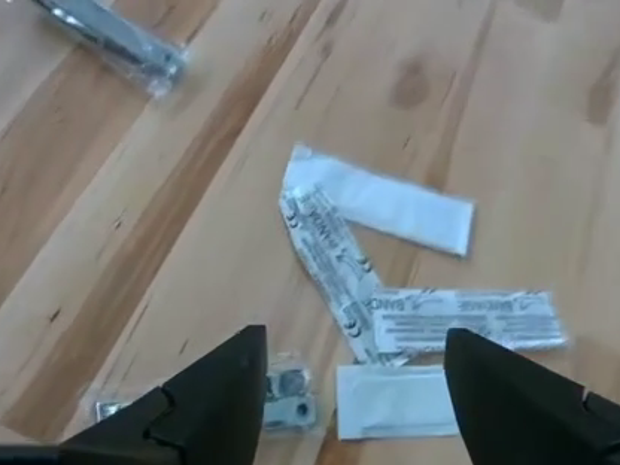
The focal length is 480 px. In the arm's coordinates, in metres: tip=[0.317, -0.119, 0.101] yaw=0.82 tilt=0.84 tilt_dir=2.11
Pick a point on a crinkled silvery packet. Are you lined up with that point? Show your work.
Crinkled silvery packet: at (282, 401)
Going straight down, the gripper lands at: (278, 415)
Gap right in the picture ≈ 0.002 m
Gap up in the picture ≈ 0.006 m
Picture right, in the arm's axes = (cos(yaw), sin(yaw)) = (cos(0.82), sin(0.82)) = (0.682, 0.731)
Picture up, in the arm's axes = (-sin(yaw), cos(yaw)) = (-0.731, 0.682)
Move = gap right * picture right + gap up * picture up = 0.002 * (0.682, 0.731) + 0.006 * (-0.731, 0.682) = (-0.003, 0.006) m
Target = tip + move = (0.317, -0.119) + (-0.003, 0.006) = (0.314, -0.113) m
Length of the move = sqrt((-0.003)^2 + 0.006^2) = 0.007 m
Lined up (within 0.02 m)? 0.007 < 0.02, so yes
